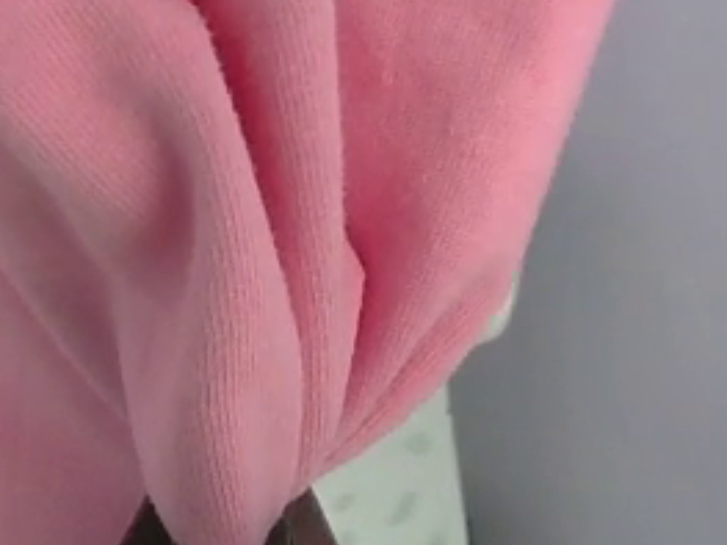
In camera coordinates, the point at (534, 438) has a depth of 476 millimeters.
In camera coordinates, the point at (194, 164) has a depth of 109 millimeters.
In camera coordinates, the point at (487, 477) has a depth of 507 millimeters.
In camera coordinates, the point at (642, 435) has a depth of 437 millimeters.
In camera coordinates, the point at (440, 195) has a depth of 130 millimeters.
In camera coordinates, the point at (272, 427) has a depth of 110 millimeters.
